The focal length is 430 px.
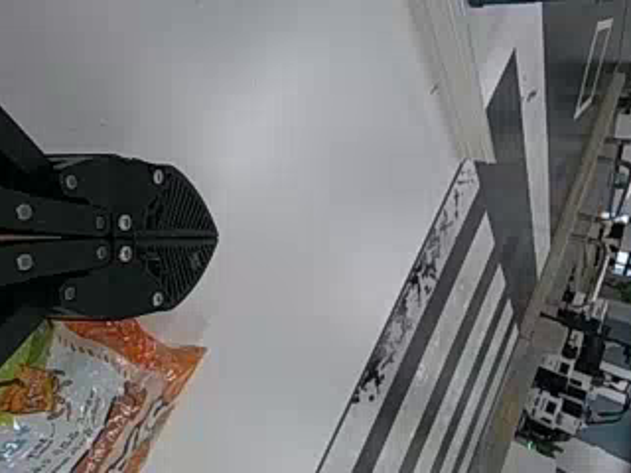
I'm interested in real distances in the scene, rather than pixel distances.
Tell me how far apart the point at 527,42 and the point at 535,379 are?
702.4 centimetres

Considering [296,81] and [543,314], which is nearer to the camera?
[296,81]

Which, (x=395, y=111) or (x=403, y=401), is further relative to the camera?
(x=403, y=401)

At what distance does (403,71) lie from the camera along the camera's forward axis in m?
0.395

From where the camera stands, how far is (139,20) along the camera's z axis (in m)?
0.210

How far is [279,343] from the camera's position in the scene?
1.166 ft

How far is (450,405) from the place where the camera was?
379.0 centimetres

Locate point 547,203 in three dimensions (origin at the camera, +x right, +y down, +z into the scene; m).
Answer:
(2.765, -0.388, 4.918)

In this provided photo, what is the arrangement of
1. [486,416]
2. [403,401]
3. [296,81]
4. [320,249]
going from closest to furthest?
[296,81], [320,249], [403,401], [486,416]

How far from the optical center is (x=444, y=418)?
374.4 centimetres

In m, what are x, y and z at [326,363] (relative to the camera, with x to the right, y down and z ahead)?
(0.011, 0.125, 0.420)

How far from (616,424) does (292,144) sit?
47.775 feet

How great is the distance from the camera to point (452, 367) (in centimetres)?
351.4

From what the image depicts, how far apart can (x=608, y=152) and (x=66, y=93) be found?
8623 mm

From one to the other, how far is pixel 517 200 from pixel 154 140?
4.086 m

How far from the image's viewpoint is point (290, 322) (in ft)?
1.185

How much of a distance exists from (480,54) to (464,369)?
381.4cm

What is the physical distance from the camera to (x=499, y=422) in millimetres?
6031

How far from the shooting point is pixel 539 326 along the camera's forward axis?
5.864m

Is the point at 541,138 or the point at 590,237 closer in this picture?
the point at 541,138

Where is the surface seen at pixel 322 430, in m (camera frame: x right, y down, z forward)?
(0.008, 0.203, 0.447)

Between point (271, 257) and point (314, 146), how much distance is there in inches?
3.55

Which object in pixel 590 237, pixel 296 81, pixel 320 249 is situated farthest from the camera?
pixel 590 237
